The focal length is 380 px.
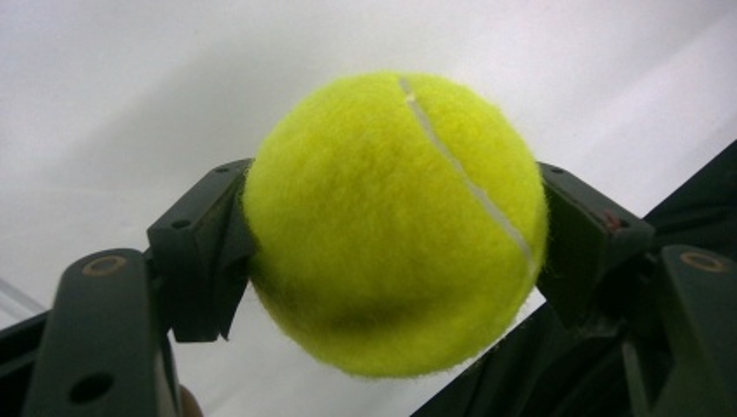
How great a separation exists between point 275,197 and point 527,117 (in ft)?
0.49

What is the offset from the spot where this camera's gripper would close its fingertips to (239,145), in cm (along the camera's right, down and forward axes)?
(-5.4, -2.0, 3.6)

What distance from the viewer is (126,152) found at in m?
0.13

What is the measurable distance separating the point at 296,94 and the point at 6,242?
11.5cm

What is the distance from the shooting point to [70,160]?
131mm

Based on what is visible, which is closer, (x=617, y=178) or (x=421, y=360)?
(x=421, y=360)

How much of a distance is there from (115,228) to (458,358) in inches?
5.37

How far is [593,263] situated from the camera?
62mm

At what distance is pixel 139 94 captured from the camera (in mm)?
130

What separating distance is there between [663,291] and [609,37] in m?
0.17

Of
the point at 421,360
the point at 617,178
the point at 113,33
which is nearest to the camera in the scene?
the point at 421,360

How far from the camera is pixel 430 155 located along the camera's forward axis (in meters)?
0.06

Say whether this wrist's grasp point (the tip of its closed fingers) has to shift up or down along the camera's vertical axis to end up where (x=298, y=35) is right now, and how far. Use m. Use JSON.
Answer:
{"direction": "up", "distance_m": 0.059}

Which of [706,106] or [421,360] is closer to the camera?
[421,360]

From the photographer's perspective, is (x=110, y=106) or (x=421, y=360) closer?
(x=421, y=360)

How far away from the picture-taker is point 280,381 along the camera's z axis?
7.08 inches

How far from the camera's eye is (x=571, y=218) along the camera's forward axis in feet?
0.22

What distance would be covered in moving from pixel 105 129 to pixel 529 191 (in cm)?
13.9

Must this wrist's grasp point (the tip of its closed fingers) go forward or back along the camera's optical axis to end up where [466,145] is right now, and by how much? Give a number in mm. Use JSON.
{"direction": "back", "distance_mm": 50}

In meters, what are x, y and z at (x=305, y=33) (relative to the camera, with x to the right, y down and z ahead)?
(-0.024, -0.065, 0.139)

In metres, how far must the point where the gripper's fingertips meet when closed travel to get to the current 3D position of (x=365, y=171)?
0.05

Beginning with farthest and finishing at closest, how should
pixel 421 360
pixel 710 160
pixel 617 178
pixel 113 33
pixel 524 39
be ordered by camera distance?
1. pixel 710 160
2. pixel 617 178
3. pixel 524 39
4. pixel 113 33
5. pixel 421 360

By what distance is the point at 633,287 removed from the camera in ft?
0.20

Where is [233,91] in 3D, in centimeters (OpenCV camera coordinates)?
(-5.0, -4.3, 13.8)

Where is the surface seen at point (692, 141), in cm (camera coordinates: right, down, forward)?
(17.9, -3.7, 20.6)

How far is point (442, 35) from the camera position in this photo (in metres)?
0.15
